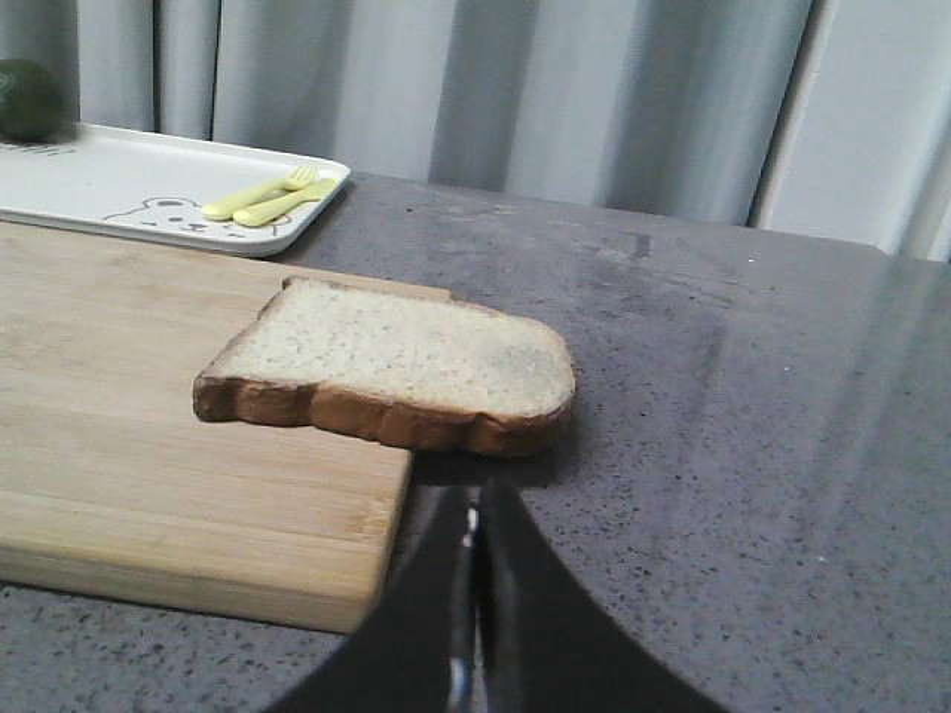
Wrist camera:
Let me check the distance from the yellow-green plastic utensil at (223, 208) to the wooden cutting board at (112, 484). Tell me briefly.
Approximately 33.0 cm.
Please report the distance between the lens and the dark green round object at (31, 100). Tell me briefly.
61.4 cm or so.
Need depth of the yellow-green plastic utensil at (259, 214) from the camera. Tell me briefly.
It's about 52.2 cm away.
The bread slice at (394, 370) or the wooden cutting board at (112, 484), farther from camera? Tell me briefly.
The bread slice is more distant.
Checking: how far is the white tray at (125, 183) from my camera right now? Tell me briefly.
The camera is 56.9 cm from the white tray at (125, 183).
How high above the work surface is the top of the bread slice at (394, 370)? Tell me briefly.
It reaches 3.4 cm.
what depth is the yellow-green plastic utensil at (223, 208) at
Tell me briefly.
The yellow-green plastic utensil at (223, 208) sits about 52.0 cm away.
